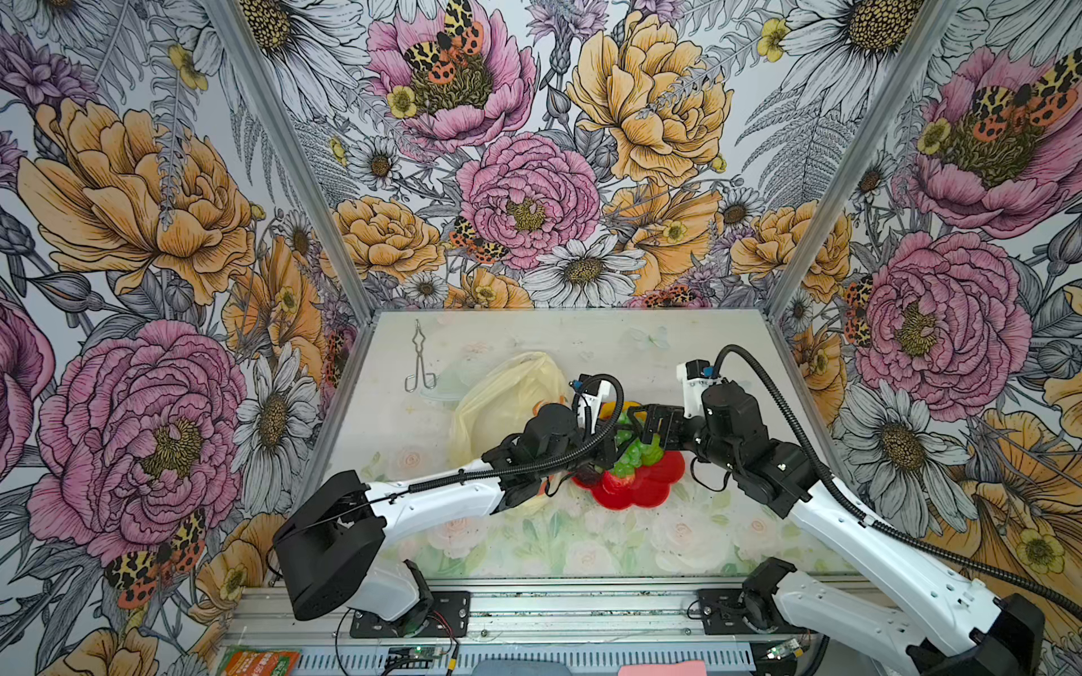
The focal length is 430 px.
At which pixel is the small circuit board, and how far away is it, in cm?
(413, 653), 71.9 cm
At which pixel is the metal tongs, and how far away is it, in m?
(418, 339), 1.179 m
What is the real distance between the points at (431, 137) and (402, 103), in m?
0.08
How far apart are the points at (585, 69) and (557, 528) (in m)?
0.90
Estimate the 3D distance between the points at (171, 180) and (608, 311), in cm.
98.4
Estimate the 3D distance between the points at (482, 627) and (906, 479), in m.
0.83
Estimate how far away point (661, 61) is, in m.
0.81
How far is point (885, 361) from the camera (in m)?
0.87
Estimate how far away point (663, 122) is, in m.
0.89
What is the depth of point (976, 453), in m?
0.69
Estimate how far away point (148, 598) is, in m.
0.60
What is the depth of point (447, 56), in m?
0.80
